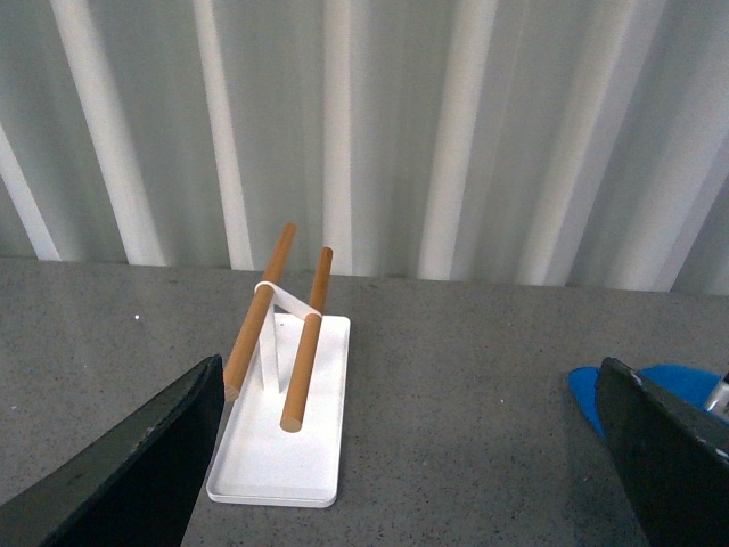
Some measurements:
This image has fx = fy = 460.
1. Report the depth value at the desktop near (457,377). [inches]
20.0 in from the camera.
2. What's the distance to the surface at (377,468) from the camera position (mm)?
406 mm or so.
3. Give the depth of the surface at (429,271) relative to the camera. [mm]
The surface at (429,271) sits about 690 mm away.
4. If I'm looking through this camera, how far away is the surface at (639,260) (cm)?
About 67.8 cm from the camera.
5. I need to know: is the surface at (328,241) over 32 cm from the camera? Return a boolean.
True
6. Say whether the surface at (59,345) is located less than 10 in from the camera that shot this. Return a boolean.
False
